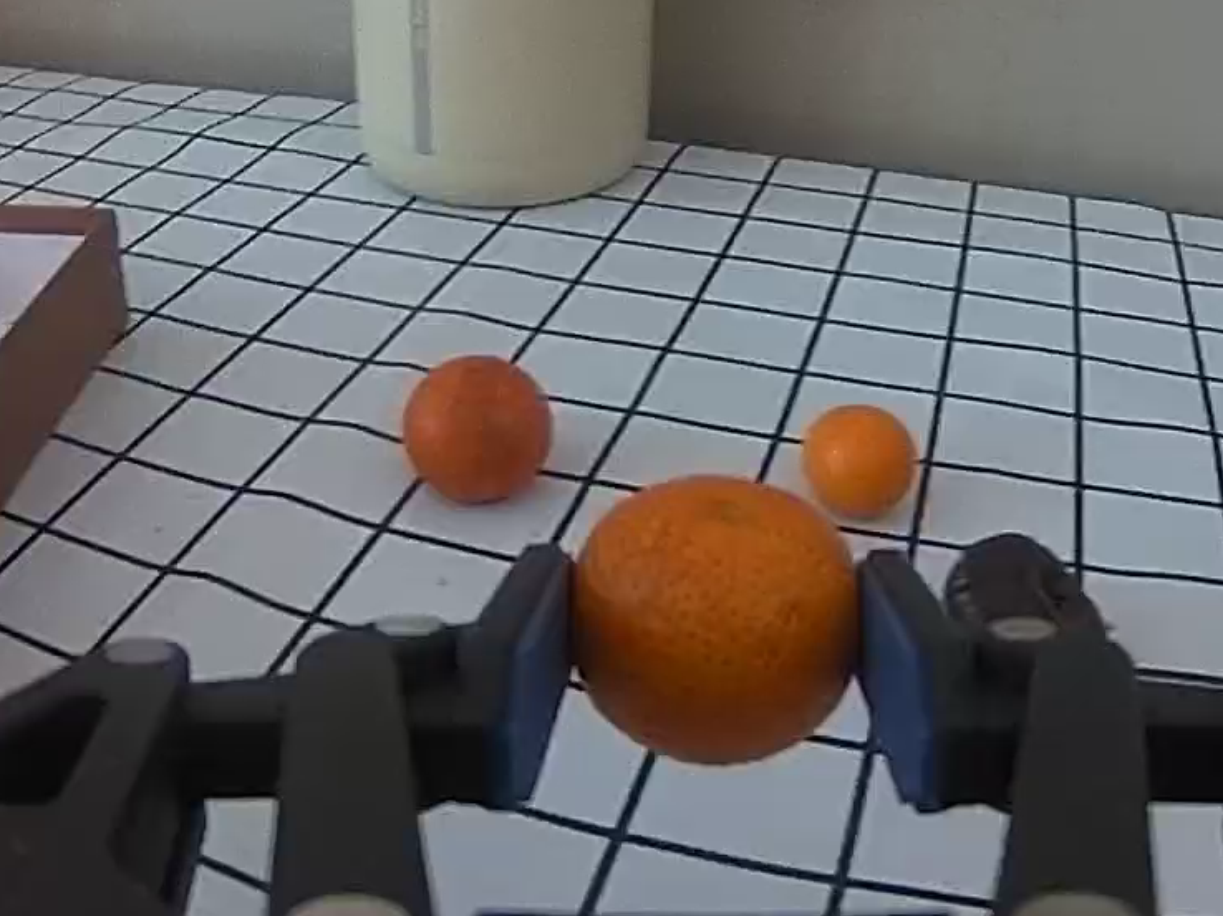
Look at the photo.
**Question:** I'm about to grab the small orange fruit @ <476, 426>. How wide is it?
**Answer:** 41 mm

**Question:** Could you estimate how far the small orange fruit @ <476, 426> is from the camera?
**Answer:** 324 mm

